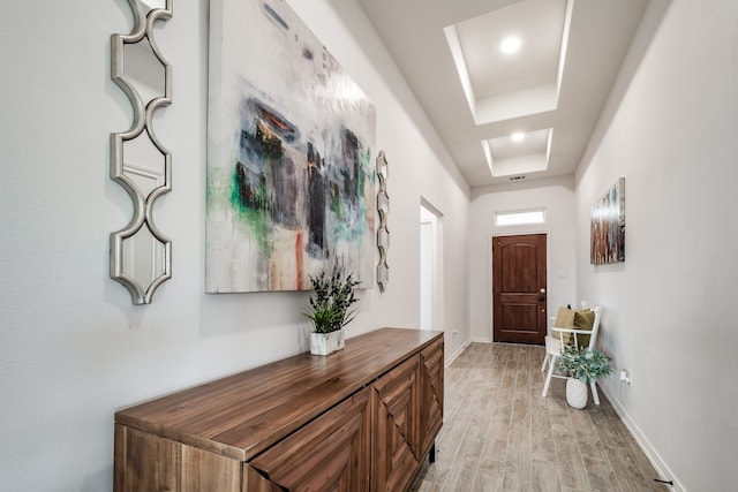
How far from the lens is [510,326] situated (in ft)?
21.1

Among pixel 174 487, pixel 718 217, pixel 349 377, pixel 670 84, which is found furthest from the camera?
pixel 670 84

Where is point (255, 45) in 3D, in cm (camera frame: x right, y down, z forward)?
(-44, -77, 134)

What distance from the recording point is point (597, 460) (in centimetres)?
233

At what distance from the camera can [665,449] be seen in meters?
2.12

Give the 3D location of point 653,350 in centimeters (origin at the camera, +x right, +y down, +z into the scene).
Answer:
(189, 70, 232)

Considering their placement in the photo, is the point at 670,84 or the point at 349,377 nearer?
the point at 349,377

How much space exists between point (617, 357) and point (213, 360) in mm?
3503

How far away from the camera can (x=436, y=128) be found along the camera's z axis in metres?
4.32

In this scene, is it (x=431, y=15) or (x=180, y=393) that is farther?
(x=431, y=15)

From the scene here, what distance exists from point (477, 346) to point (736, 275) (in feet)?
16.7

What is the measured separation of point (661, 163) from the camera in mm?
2182

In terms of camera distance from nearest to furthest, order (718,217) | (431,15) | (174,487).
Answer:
(174,487), (718,217), (431,15)

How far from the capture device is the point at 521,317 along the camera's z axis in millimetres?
6371

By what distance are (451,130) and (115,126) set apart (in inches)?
158

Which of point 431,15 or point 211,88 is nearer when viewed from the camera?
point 211,88

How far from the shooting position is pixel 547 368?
4.55m

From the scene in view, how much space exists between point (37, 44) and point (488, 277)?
6743 millimetres

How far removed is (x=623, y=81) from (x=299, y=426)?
3.72 metres

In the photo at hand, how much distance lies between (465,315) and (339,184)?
16.2 ft

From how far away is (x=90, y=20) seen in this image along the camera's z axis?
2.88 ft

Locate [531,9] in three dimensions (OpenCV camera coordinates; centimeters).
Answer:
(129, -188, 278)

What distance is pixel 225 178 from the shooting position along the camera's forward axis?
3.94 feet
